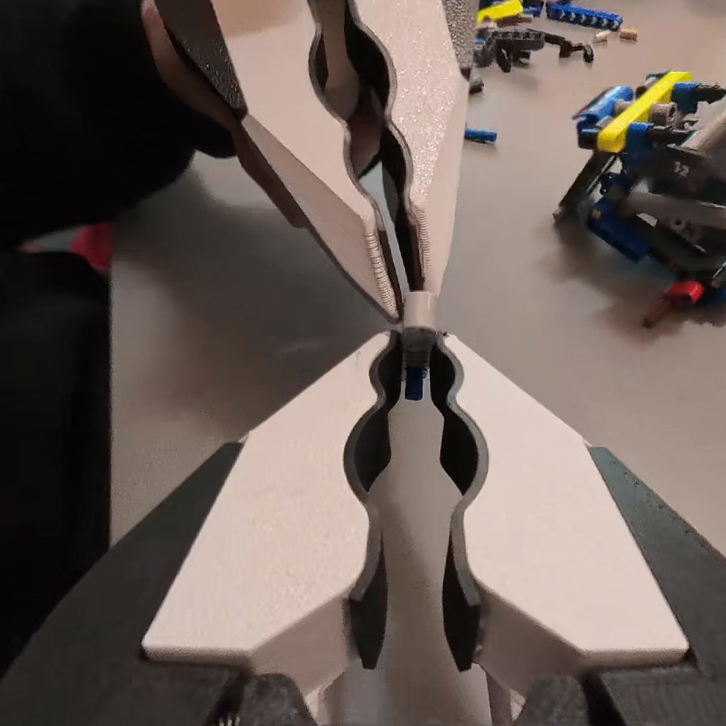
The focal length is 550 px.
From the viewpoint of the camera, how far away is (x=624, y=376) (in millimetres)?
211

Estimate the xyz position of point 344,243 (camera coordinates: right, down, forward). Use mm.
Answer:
(-4, -30, 143)

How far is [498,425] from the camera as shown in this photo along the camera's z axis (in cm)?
9.7

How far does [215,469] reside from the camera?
0.298 feet

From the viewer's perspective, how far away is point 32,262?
281mm

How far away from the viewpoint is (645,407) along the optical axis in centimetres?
20.1

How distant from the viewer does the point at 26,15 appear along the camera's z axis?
256 millimetres

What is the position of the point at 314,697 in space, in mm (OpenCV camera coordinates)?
(-7, 49, 80)

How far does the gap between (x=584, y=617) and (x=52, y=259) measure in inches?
11.75

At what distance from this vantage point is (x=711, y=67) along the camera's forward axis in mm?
348

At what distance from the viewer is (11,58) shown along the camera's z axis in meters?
0.256

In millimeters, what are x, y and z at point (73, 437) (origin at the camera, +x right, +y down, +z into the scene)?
(-111, 30, 227)

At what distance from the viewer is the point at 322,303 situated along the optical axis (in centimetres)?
25.8

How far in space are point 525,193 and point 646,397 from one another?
0.446 feet
